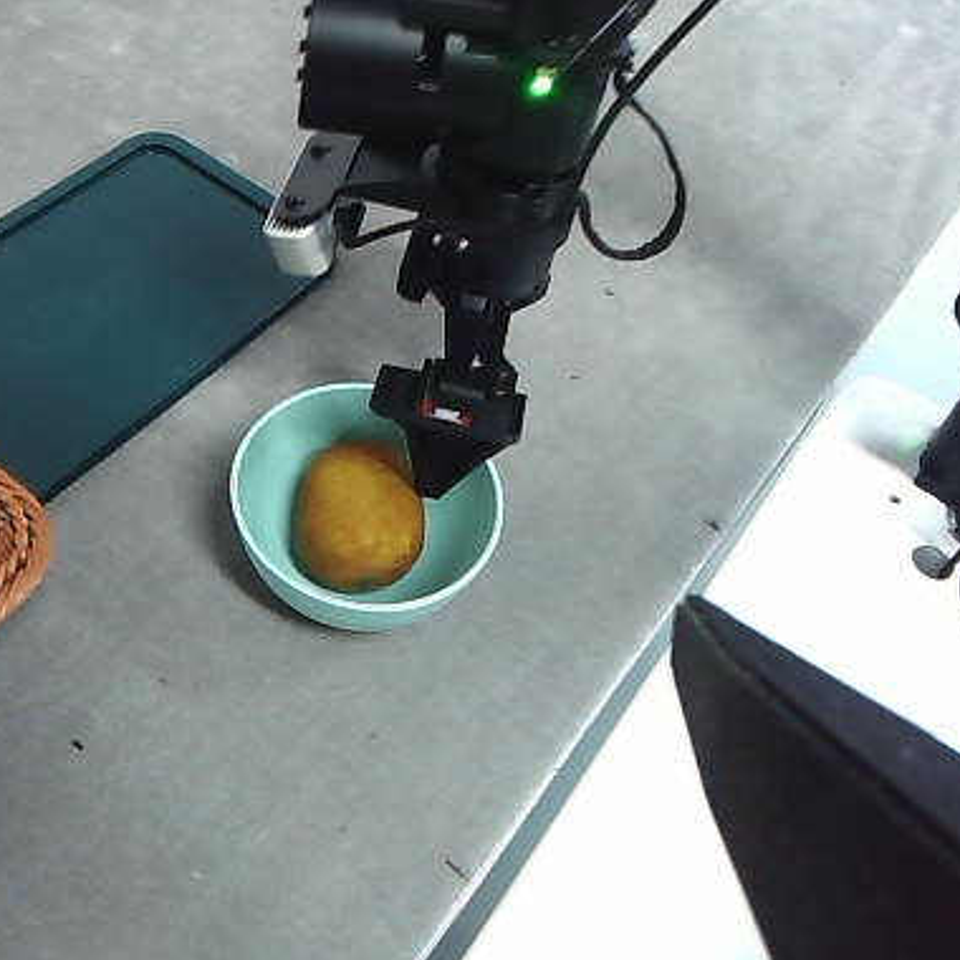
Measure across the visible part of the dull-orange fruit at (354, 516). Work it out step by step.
Actual size ≈ 5.8 cm
Edge pixels: (294, 516), (423, 516)
Size in the image = 423 - 294 = 129 px
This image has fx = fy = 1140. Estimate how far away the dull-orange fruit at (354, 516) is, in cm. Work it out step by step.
Distance = focal length · actual size / size in the image = 1140 · 5.8 / 129 = 51.3 cm
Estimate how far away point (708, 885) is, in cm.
45.9
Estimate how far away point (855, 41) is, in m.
0.876
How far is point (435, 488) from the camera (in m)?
0.520
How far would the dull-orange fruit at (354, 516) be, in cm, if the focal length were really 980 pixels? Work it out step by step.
Distance = focal length · actual size / size in the image = 980 · 5.8 / 129 = 44.1 cm
